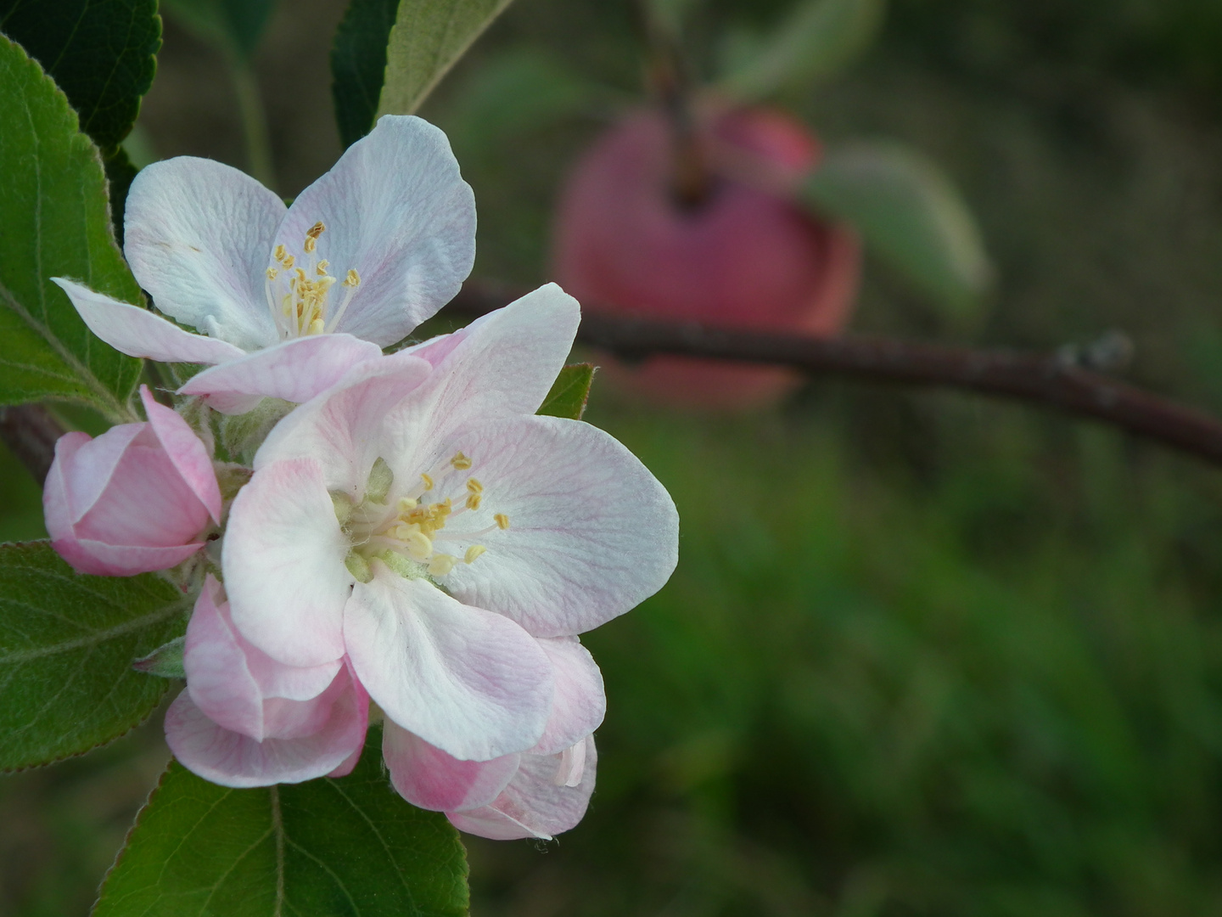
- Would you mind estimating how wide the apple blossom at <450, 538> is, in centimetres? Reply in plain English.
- The physical width of the apple blossom at <450, 538> comes out to 4.2 centimetres.
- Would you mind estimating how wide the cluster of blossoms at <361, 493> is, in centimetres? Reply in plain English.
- The physical width of the cluster of blossoms at <361, 493> comes out to 4.8 centimetres.
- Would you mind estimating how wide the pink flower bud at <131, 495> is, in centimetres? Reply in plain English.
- The physical width of the pink flower bud at <131, 495> comes out to 1.5 centimetres.
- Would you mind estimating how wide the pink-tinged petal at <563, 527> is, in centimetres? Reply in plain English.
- The physical width of the pink-tinged petal at <563, 527> comes out to 2.1 centimetres.
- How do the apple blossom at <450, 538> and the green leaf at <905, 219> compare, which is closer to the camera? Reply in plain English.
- Looking at the apple blossom at <450, 538> and the green leaf at <905, 219>, the camera sits closer to the apple blossom.
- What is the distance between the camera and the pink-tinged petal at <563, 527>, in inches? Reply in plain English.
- The pink-tinged petal at <563, 527> has a depth from the camera of 6.9 inches.
